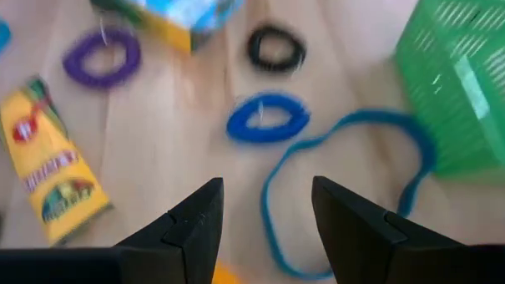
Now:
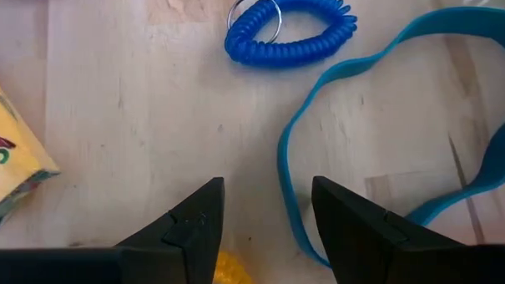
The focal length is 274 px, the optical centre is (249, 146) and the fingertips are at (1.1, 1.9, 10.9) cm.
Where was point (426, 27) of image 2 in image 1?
[355, 120]
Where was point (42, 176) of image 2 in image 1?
[107, 208]
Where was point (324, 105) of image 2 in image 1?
[292, 168]
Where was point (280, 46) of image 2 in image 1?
[262, 129]
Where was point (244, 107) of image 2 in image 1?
[237, 168]
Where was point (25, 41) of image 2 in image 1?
[92, 121]
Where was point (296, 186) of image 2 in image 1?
[274, 225]
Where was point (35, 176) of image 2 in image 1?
[104, 207]
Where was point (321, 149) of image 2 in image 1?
[290, 200]
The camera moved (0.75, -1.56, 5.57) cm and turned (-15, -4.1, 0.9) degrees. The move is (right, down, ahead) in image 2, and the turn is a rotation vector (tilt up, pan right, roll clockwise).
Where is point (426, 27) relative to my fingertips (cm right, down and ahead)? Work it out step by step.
In image 1: (355, 120)
Lens distortion: small
Corrected for the turn = (355, 120) rotated by (15, 4.1, -0.9) degrees = (385, 40)
Parallax in x = 385 − 426 = -41 px
Pixels from centre = 385 − 249 = 136 px
Depth = (focal length × move right − pixels from centre × move ahead) ÷ parallax = (274 × 0.75 − 136 × 5.57) ÷ (-41) = (205.5 − 757.52) ÷ (-41) = -552.02 ÷ (-41) = 13.5 cm
Right of the camera ≈ 8.9 cm
Down from the camera ≈ -5.9 cm
From the fingertips = (right, down, depth) − fingertips = (8.9, -5.9, 13.5) − (1.1, 1.9, 10.9) = (7.8, -7.8, 2.6) cm
Is that point where the fingertips would close? no
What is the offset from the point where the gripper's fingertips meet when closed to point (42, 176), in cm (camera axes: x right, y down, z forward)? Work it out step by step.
In image 1: (107, 208)
Lens distortion: small
Corrected for the turn = (107, 208) rotated by (15, 4.1, -0.9) degrees = (135, 136)
Parallax in x = 135 − 42 = 93 px
Pixels from centre = 135 − 249 = -114 px
Depth = (focal length × move right − pixels from centre × move ahead) ÷ parallax = (274 × 0.75 − (-114) × 5.57) ÷ 93 = (205.5 − (-634.98)) ÷ 93 = 840.48 ÷ 93 = 9.0 cm
Right of the camera = (x − centre x) × depth ÷ focal length = (42 − 249) × 9.0 ÷ 274 = -6.8 cm
Down from the camera = (y − centre y) × depth ÷ focal length = (176 − 146) × 9.0 ÷ 274 = 1.0 cm
From the fingertips = (right, down, depth) − fingertips = (-6.8, 1.0, 9.0) − (1.1, 1.9, 10.9) = (-7.9, -0.9, -1.9) cm
Is that point where the fingertips would close? no
